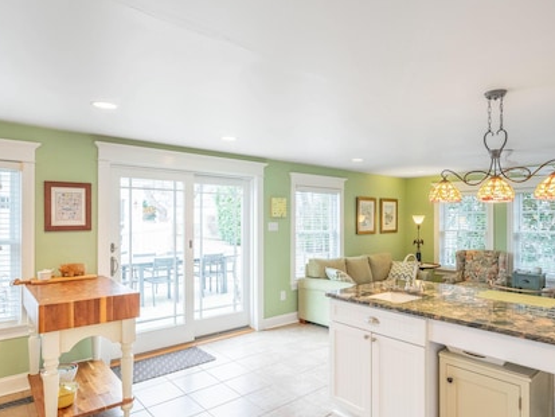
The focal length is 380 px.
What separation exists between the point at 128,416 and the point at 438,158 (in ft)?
14.3

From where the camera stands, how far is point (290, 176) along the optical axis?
5.30m

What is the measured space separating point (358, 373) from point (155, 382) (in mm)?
1928

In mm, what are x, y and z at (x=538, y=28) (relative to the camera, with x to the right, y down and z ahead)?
(1105, -756, 1557)

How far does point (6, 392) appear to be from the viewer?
3308mm

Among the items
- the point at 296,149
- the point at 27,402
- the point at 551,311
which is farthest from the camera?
the point at 296,149

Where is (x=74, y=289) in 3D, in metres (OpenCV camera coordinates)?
(-1.48, 0.61, 2.96)

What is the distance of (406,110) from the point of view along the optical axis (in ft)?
9.29

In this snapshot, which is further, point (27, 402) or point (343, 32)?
point (27, 402)

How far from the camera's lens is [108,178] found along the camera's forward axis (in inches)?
154

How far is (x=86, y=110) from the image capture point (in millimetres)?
3045

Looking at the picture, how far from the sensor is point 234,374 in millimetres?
3540

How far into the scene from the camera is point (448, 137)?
3.67 meters

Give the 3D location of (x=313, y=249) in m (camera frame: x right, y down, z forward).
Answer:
(0.57, 0.62, 5.66)

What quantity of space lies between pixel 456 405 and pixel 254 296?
3225 millimetres

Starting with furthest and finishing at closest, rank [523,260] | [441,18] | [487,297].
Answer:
[523,260] > [487,297] > [441,18]

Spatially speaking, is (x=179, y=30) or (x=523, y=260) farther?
(x=523, y=260)

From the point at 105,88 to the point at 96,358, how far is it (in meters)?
2.58

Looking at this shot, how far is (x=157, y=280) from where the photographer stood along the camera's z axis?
430 centimetres

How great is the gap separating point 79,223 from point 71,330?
1415 millimetres

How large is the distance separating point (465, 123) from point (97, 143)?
3324 millimetres

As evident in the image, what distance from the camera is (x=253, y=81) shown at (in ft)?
7.64
